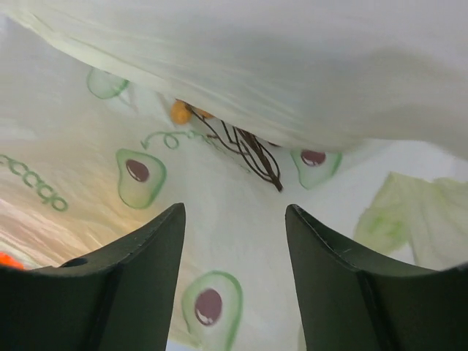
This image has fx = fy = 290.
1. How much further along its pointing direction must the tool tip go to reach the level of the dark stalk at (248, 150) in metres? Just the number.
0.120
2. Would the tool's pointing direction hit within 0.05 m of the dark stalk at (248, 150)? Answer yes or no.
no
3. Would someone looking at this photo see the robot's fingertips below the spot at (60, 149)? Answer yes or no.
yes
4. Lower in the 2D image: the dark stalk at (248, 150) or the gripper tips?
the gripper tips
